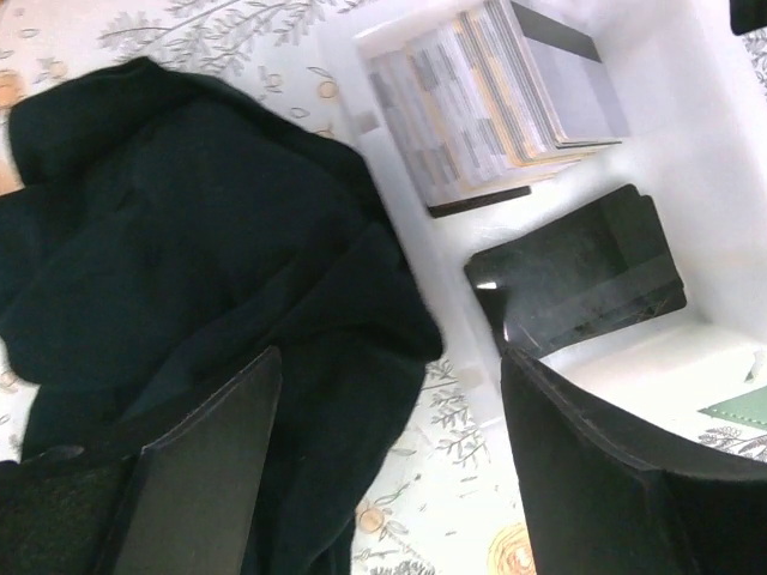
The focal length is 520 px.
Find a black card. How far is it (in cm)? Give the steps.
Position in the image: (577, 270)
Edges: (484, 310), (665, 243)
Size in the image = √((665 - 484)² + (310 - 243)²) = 193 px
Real size ≈ 8.7 cm
Distance = focal length × real size / size in the image = 520 × 8.7 / 193 = 23.4 cm
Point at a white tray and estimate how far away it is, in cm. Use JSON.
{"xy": [752, 229], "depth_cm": 17.7}
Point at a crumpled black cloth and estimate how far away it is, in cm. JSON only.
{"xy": [188, 265], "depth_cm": 17.6}
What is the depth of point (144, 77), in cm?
18.1
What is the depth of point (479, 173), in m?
0.17
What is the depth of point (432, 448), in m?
0.25
